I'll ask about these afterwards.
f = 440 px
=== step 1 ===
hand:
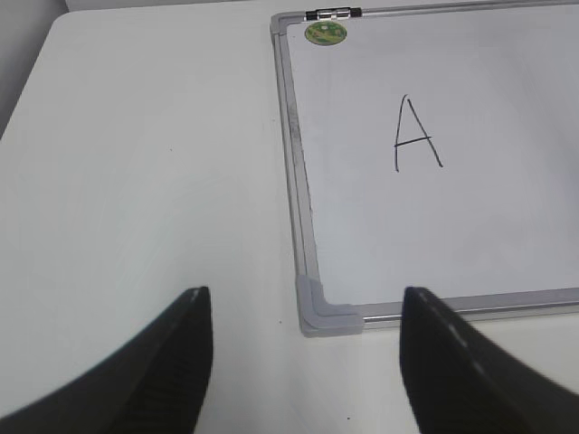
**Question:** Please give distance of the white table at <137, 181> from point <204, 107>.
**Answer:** 12.5 cm

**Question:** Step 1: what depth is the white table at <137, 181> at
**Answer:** 45.9 cm

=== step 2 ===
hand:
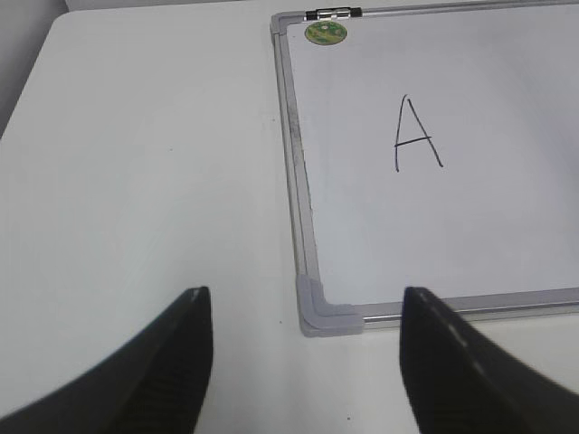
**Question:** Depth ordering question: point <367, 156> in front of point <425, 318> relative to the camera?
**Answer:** nope

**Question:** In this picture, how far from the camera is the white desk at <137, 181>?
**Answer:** 45.9 cm

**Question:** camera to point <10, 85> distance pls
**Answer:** 57.9 cm

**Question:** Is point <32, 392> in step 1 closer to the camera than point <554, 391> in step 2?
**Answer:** nope

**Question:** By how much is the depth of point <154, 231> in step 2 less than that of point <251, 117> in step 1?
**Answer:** 8.9 cm

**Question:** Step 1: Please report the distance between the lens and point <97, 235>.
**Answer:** 41.9 cm

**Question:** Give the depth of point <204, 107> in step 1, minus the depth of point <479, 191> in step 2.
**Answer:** 9.8 cm

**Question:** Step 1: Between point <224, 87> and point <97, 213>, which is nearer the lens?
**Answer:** point <97, 213>

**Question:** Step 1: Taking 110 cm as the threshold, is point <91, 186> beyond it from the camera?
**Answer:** nope

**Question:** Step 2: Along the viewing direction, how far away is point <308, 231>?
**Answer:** 40.8 cm

